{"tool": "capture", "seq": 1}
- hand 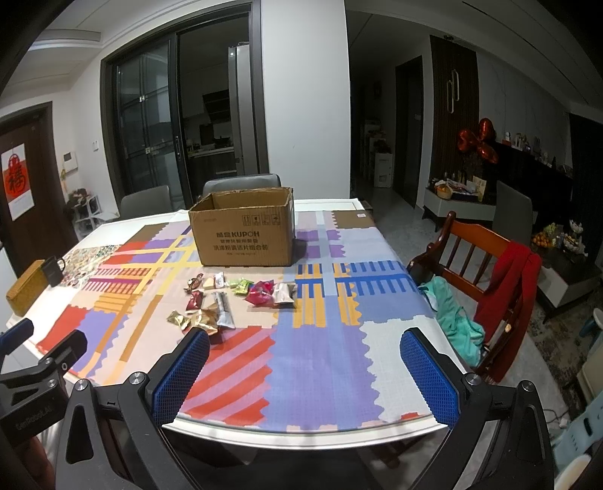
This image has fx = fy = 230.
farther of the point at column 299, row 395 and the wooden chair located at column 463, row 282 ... The wooden chair located at column 463, row 282.
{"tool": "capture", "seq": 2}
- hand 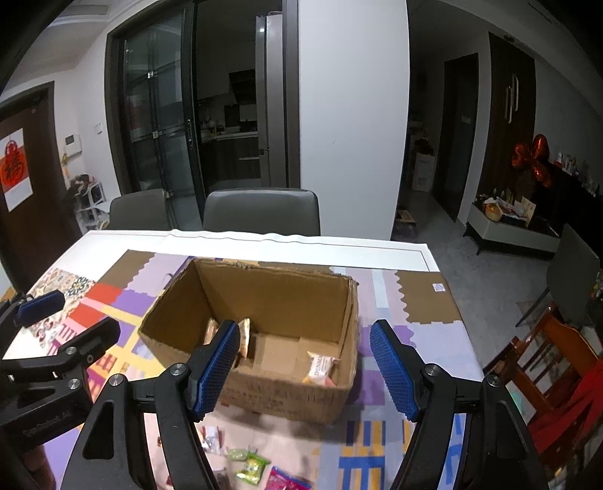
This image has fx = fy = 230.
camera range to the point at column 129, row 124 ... 48.5 inches.
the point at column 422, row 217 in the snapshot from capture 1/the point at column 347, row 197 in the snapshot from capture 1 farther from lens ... The point at column 422, row 217 in the snapshot from capture 1.
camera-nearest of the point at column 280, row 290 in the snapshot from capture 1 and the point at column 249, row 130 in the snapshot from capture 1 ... The point at column 280, row 290 in the snapshot from capture 1.
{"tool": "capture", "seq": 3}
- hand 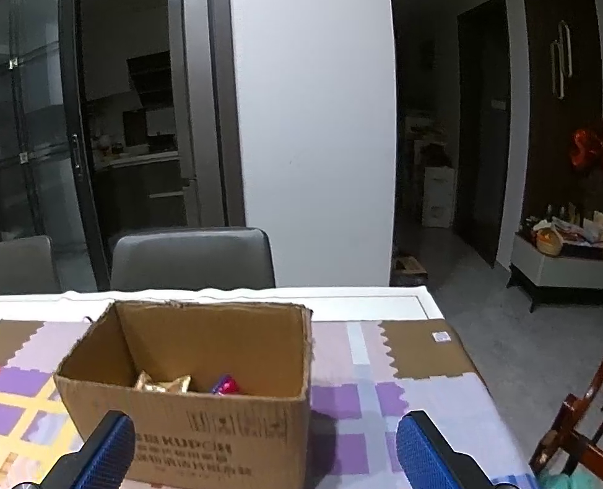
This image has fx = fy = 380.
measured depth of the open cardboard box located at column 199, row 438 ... 11.2 inches.
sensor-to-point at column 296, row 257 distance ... 61.9 inches.
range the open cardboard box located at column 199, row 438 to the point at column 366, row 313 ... 17.7 inches.
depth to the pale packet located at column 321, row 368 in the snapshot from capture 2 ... 11.4 inches.
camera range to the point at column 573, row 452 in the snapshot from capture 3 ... 17.8 inches.
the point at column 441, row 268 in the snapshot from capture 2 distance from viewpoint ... 65.1 inches.
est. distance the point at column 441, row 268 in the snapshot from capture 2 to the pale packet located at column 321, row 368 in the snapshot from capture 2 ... 68.7 inches.
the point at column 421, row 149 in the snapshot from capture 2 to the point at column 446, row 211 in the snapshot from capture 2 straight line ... 42.1 inches.
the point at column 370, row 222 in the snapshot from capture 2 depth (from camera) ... 56.0 inches.
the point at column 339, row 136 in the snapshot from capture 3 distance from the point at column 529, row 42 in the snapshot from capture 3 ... 65.3 inches.
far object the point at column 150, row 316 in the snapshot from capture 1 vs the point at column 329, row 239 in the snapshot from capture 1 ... The point at column 329, row 239 in the snapshot from capture 1.
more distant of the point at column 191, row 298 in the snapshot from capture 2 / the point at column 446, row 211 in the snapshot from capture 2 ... The point at column 446, row 211 in the snapshot from capture 2.
